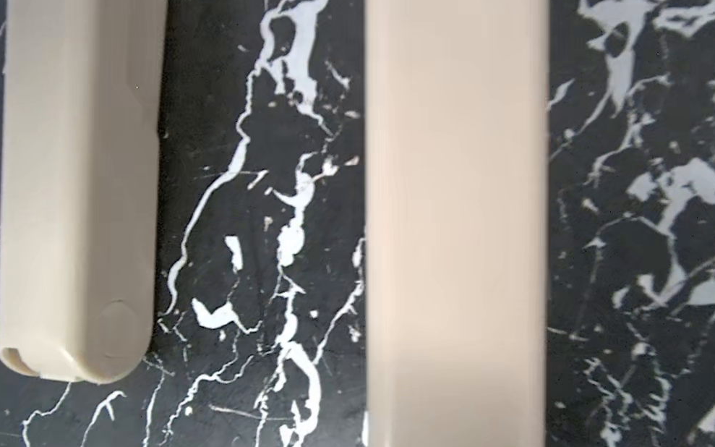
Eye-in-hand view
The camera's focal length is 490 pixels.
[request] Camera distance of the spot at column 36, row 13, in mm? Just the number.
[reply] 164
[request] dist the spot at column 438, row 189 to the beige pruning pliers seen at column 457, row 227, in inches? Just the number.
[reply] 0.2
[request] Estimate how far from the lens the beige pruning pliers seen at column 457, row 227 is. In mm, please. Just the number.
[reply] 65
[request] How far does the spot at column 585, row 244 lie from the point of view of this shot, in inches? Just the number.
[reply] 5.3
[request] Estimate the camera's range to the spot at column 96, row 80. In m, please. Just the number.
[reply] 0.162
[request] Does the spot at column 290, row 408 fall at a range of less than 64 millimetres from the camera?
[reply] No.
